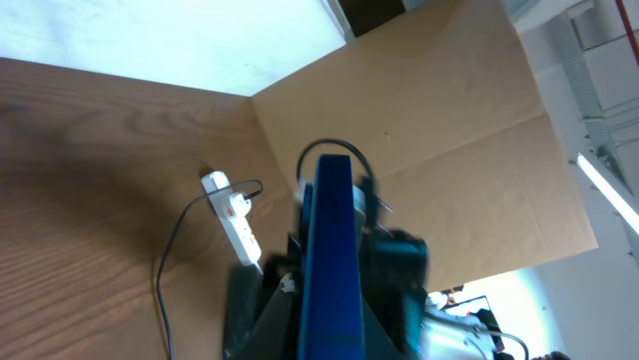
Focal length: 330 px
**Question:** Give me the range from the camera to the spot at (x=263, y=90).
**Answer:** 41.4 in

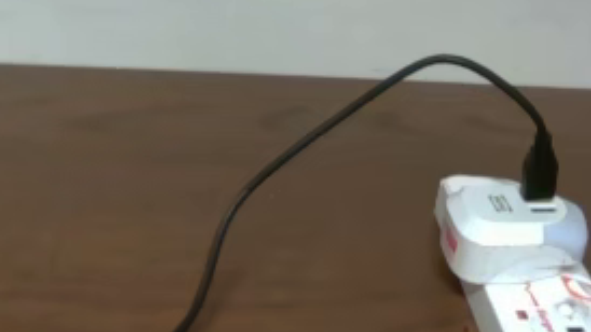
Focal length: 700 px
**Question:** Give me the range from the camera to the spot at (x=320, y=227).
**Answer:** 16.6 in

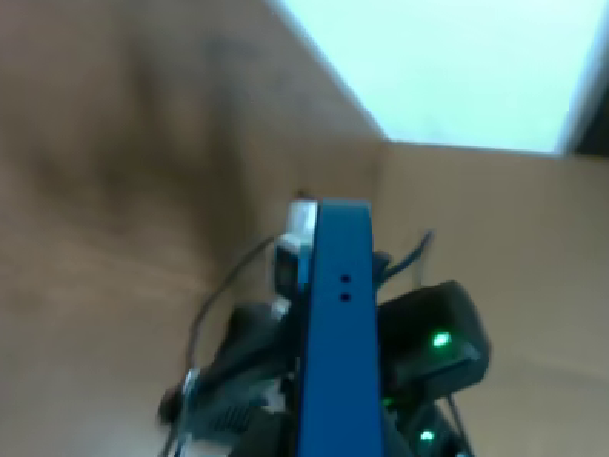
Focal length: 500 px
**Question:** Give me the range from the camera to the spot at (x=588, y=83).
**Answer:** 26.1 in

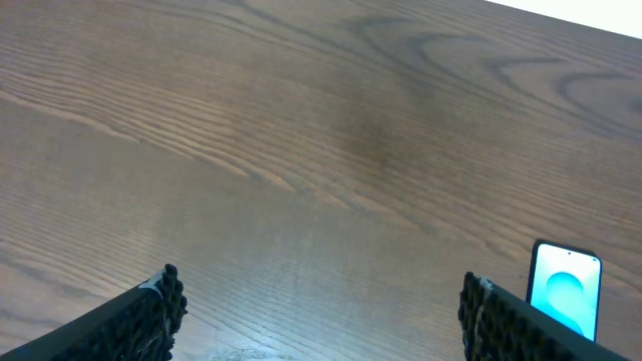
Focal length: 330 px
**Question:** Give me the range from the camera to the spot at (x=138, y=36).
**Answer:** 18.4 in

